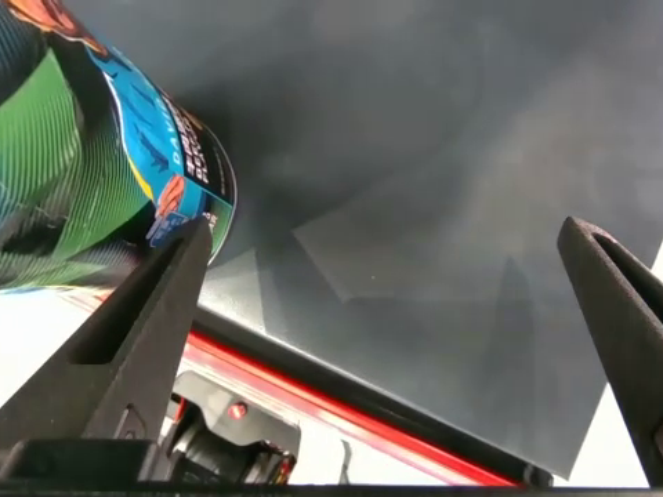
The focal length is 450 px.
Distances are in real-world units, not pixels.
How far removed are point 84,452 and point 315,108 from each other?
5.18 inches

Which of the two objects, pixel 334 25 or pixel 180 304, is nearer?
pixel 180 304

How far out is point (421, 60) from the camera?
0.537 feet

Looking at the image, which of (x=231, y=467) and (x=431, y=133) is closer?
(x=431, y=133)

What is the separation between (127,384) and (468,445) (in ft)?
0.372

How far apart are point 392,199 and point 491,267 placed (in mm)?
40

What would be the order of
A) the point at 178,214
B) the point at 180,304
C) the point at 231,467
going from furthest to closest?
the point at 231,467 > the point at 178,214 > the point at 180,304

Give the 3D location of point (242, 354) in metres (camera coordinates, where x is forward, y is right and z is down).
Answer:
(0.155, -0.030, 0.036)

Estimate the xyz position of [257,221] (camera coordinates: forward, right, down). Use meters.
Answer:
(0.161, -0.026, -0.009)

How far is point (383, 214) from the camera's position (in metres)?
0.157

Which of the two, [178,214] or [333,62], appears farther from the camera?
[333,62]

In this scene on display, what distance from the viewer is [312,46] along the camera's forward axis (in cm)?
16.8

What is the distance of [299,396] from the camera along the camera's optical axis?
156mm

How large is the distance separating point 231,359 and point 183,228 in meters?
0.052

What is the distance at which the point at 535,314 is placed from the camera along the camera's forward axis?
0.491ft

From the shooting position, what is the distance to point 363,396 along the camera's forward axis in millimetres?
150

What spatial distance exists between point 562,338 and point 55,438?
143 mm

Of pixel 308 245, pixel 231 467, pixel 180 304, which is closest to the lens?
pixel 180 304

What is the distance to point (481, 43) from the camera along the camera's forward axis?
0.162 meters

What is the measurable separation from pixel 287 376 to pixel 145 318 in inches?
2.98

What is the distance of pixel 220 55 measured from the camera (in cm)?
17.2

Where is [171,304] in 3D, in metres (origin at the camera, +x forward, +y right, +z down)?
(0.100, -0.035, 0.012)

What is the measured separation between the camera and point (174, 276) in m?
0.103
